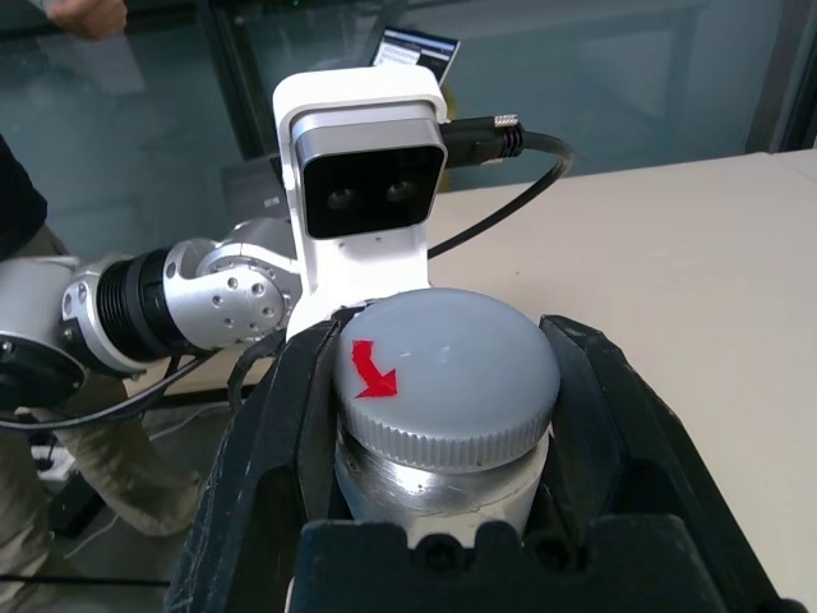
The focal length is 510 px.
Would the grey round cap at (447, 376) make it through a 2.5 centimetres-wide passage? no
